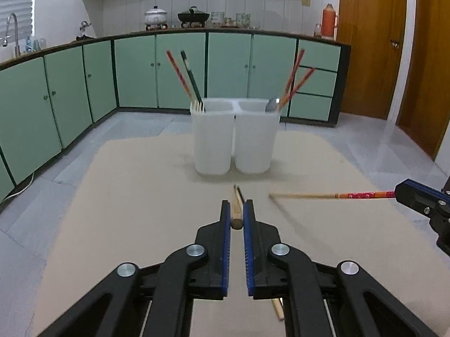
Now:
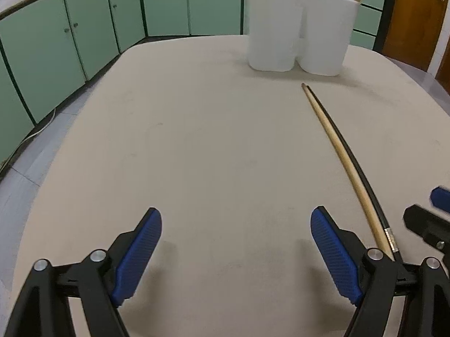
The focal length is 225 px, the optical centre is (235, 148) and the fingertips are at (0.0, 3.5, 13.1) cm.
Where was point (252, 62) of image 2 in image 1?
[197, 168]
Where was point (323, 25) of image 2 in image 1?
[249, 137]
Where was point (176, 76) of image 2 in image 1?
[139, 180]
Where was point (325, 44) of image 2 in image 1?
[253, 151]
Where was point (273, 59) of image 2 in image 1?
[213, 167]
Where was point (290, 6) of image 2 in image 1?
[223, 127]
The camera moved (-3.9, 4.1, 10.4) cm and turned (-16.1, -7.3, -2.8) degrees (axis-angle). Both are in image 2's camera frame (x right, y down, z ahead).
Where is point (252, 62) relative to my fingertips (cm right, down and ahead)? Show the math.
In image 1: (197, 168)
Lens distortion: too large to triangulate
Depth by eye ≈ 29.6 cm
Right of the camera ≈ 2.3 cm
Down from the camera ≈ -12.0 cm
Offset = (right, down, depth) − fingertips = (2.3, -12.0, 29.6) − (0.0, 3.5, 13.1) = (2.3, -15.5, 16.5) cm
Would the fingertips close on that exact spot? no
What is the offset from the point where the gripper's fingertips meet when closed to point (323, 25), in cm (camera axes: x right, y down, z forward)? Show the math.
In image 1: (249, 137)
Lens distortion: too large to triangulate
Depth by eye ≈ 24.2 cm
Right of the camera ≈ 11.4 cm
Down from the camera ≈ -16.0 cm
Offset = (right, down, depth) − fingertips = (11.4, -16.0, 24.2) − (0.0, 3.5, 13.1) = (11.4, -19.5, 11.1) cm
Would the fingertips close on that exact spot? no
